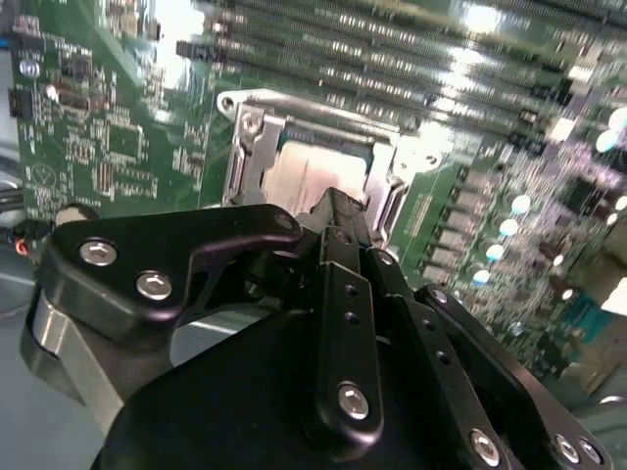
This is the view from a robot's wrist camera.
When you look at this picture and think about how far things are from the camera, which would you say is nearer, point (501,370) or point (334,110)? point (501,370)
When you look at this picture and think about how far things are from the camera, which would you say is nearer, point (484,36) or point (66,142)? point (484,36)
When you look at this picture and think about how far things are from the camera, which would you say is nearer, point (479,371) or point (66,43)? point (479,371)
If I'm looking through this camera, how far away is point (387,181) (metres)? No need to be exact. 0.18
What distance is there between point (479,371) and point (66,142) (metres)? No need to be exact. 0.20
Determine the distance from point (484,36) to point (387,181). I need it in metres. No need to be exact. 0.07
